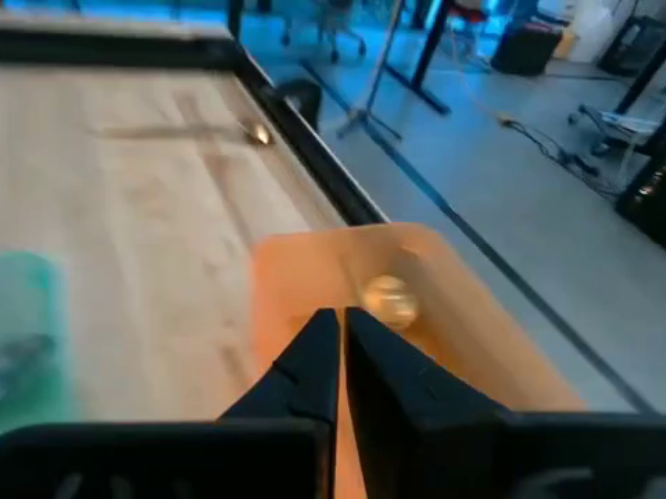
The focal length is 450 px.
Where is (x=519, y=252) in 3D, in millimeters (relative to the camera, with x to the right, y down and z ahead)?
(799, 15, 2002)

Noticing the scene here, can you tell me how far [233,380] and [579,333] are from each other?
174.5 cm

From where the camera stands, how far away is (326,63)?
10.566ft

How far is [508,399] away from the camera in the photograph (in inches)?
9.71

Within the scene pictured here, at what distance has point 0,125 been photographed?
375 mm

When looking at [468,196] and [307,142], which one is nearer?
[307,142]

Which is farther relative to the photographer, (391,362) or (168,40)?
(168,40)

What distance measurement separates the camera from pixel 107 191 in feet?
1.134

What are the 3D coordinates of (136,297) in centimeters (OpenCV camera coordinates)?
(-12.6, 3.1, 27.9)

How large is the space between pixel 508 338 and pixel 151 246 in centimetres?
24.0

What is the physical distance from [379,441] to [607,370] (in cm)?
181.5

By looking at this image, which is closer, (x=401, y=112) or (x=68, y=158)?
(x=68, y=158)

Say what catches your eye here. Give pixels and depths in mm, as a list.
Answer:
- gold spoon [387,294]: 299 mm

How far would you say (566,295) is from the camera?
1.851 meters

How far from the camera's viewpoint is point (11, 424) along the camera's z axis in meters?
0.203

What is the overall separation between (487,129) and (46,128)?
2.958 metres

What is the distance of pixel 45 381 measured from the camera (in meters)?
0.223

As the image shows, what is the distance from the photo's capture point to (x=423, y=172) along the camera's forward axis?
2.341 metres
